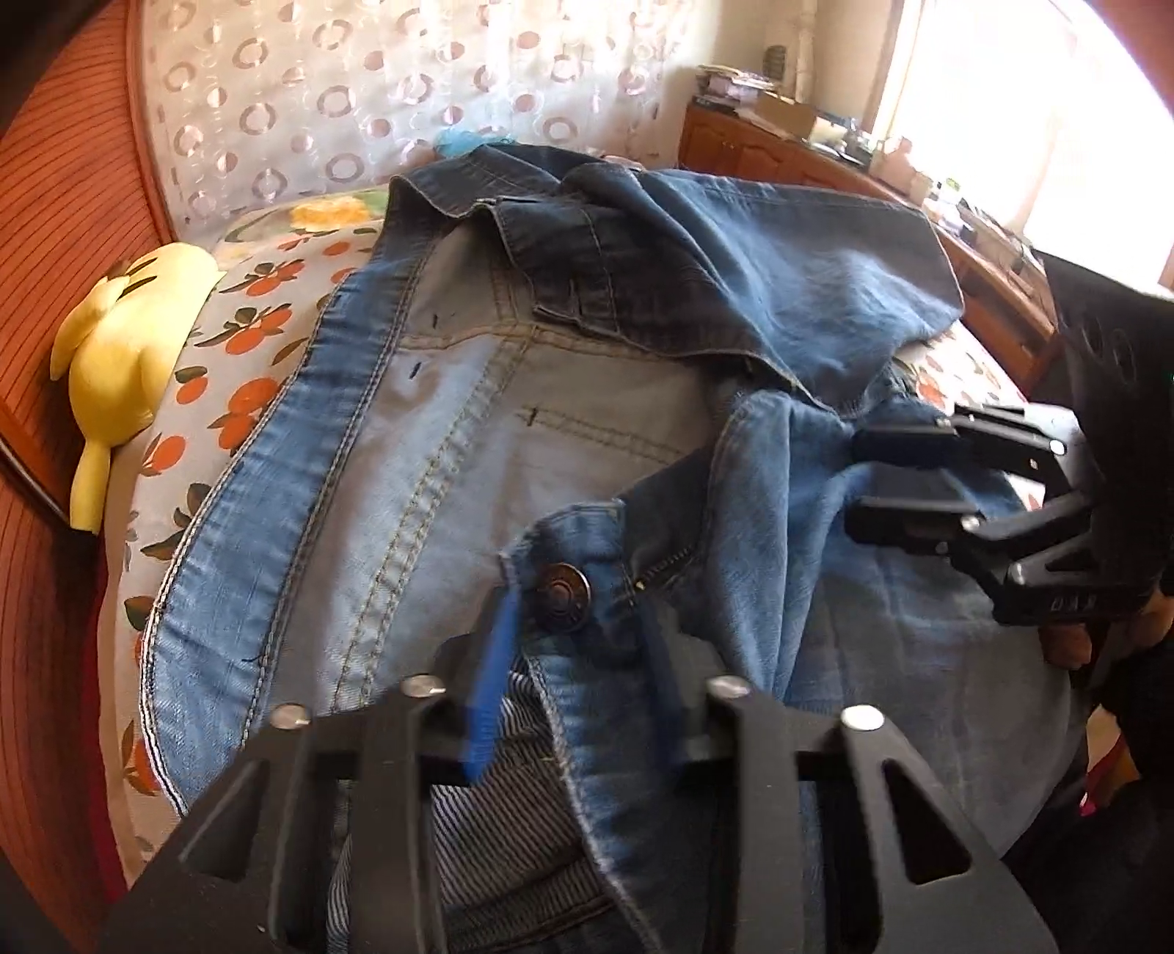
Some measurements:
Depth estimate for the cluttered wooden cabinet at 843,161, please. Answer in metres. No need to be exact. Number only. 1.17
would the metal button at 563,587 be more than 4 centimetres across No
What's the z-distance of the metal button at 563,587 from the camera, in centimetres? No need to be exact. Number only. 12
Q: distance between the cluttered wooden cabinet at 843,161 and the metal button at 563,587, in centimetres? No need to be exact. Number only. 198
